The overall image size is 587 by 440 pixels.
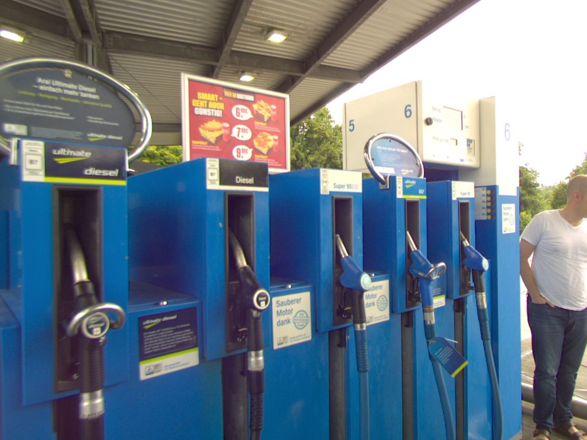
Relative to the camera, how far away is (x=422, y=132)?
1806mm

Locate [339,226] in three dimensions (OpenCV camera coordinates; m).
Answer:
(0.21, 0.03, 1.87)

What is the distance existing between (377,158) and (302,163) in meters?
0.30

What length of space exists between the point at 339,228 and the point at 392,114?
58 centimetres

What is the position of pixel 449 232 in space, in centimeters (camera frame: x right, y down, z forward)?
(1140, 88, 3020)

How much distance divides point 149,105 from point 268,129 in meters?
0.51

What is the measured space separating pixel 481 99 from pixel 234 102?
1488 millimetres

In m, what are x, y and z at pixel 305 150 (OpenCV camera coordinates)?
(0.05, -0.27, 1.70)

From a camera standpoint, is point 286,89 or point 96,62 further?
point 286,89

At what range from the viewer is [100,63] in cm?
105

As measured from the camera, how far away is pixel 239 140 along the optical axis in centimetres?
150

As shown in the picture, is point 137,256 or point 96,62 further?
point 137,256

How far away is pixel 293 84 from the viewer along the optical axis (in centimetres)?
146

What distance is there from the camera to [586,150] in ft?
161

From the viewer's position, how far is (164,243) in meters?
2.29

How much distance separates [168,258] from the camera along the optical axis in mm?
2406

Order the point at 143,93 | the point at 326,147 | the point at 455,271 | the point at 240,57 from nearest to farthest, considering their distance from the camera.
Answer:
the point at 143,93 < the point at 240,57 < the point at 326,147 < the point at 455,271

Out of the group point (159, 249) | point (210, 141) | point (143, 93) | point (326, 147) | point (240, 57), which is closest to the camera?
point (143, 93)

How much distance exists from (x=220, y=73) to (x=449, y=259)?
15646 millimetres

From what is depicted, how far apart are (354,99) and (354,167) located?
72cm

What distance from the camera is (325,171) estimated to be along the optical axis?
1.46 meters

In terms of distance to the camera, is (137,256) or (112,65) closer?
(112,65)

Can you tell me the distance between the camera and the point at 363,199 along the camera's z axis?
1557 mm
